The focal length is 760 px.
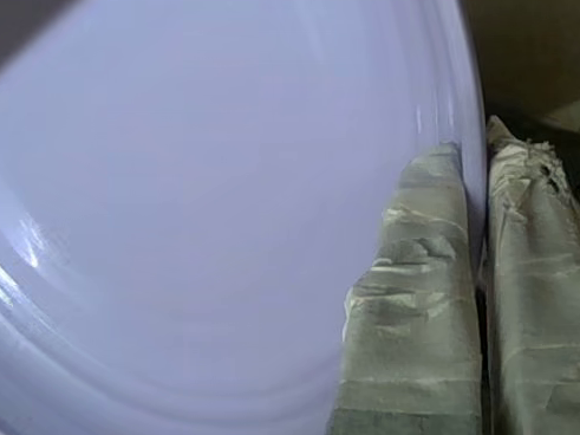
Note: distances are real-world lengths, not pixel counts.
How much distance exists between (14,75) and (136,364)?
0.265 ft

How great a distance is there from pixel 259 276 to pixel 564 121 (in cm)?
54.8

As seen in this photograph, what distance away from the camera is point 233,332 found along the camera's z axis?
0.202 meters

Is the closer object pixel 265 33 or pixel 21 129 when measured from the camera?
pixel 265 33

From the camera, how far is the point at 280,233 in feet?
0.605

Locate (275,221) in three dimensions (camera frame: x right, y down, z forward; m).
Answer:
(-0.003, 0.001, 0.184)

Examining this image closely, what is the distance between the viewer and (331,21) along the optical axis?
0.152 metres

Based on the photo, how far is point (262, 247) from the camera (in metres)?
0.189

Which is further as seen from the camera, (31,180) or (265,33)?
(31,180)

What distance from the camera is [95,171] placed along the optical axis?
0.208 metres

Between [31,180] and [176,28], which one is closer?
[176,28]

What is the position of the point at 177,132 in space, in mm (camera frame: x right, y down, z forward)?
(-26, -20, 190)

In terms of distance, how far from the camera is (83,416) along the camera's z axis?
0.214m

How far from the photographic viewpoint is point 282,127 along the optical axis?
172mm

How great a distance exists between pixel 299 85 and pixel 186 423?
9.4 cm

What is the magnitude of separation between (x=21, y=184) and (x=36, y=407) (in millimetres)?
59

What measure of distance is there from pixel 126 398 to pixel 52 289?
3.7 cm

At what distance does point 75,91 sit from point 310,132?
67mm

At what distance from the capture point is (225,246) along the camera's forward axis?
0.195 m

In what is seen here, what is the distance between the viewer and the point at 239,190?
187 millimetres

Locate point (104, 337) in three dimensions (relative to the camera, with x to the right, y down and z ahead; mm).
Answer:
(-49, 32, 218)
